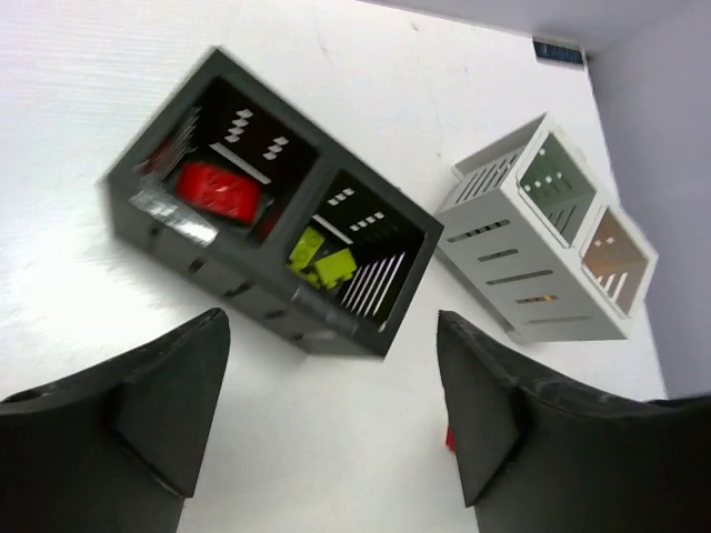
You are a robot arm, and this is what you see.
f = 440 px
In reality, the white container near (541, 239) is 0.152 m wide.
The straight-line distance between the white container near (541, 239) and the green lego near (334, 269) is 0.172 m.
At its longest, the white container near (541, 239) measures roughly 0.226 m.
The camera is separated from the black container near (223, 119) by 0.289 m.
